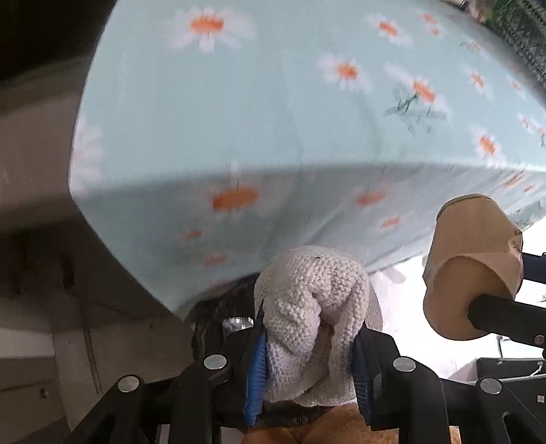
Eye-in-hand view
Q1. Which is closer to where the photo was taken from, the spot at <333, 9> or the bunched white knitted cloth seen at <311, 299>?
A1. bunched white knitted cloth seen at <311, 299>

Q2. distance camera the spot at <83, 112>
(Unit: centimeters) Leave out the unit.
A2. 11.9

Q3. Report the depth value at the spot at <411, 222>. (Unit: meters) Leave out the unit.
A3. 0.309

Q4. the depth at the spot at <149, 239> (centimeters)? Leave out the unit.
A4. 17.4

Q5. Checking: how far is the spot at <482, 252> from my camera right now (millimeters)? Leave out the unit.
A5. 101

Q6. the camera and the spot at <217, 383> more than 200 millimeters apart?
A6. No.

